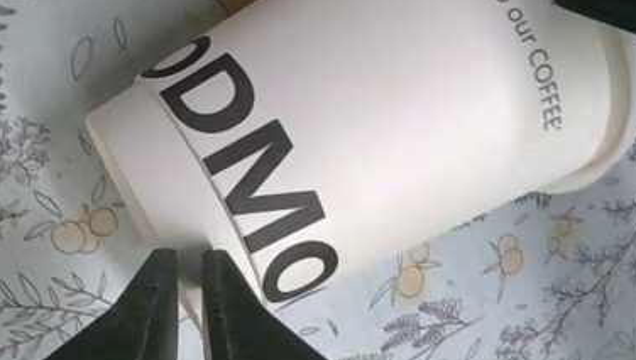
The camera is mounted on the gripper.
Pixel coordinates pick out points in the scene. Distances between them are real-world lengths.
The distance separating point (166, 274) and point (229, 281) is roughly 12 millimeters.
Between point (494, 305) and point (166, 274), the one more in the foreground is point (166, 274).
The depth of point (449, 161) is 162 millimeters.
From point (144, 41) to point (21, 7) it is 36 millimeters.
